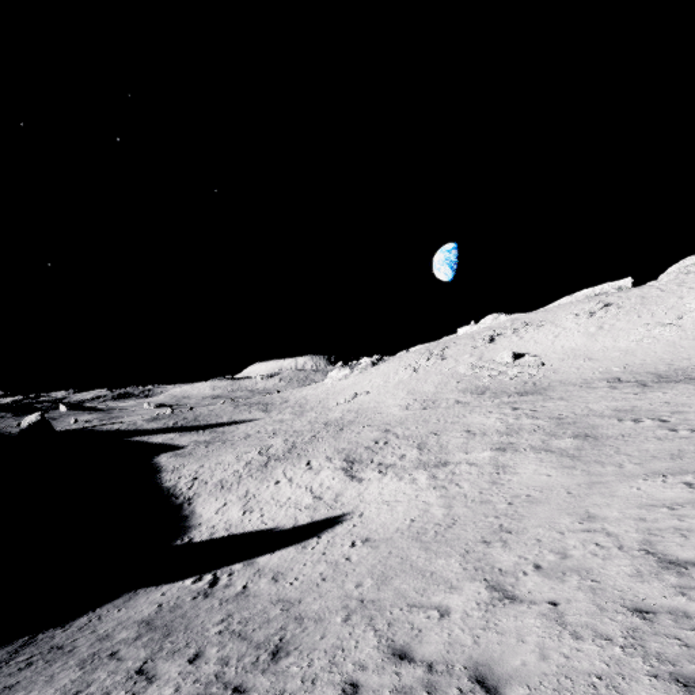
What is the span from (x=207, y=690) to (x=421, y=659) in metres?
3.73

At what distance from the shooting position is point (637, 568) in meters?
8.93

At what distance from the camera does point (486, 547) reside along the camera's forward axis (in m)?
12.3

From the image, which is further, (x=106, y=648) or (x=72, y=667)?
(x=106, y=648)

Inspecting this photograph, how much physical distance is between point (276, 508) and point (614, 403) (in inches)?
851

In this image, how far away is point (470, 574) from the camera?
10645 millimetres

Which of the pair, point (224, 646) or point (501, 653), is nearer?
point (501, 653)

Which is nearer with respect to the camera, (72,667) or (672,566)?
(672,566)

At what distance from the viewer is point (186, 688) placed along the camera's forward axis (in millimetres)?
7377

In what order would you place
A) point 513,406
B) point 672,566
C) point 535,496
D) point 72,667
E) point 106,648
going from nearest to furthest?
point 672,566 → point 72,667 → point 106,648 → point 535,496 → point 513,406

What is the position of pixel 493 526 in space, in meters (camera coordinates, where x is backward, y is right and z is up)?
(-14.14, 4.58, -5.76)

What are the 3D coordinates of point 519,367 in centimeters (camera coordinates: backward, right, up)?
(-4944, 1862, -244)

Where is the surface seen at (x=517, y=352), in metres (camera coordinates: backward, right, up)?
(-54.89, 20.50, -0.89)

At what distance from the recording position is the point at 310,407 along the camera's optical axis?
66.0m

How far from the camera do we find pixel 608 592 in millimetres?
8224

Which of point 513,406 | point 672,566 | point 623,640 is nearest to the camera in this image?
point 623,640

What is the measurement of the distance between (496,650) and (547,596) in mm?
2275

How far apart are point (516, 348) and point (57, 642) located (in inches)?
2130

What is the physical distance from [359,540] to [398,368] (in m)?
53.7

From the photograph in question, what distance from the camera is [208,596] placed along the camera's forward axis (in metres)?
13.6

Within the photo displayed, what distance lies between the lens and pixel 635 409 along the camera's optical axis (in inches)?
1006

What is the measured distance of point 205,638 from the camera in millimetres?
9848

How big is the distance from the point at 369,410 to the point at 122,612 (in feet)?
131
